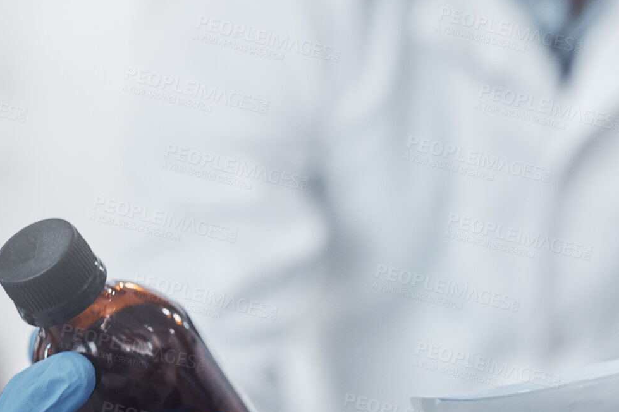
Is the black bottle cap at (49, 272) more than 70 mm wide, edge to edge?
Nope.
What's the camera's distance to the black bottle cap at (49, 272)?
The camera is 427 mm from the black bottle cap at (49, 272).
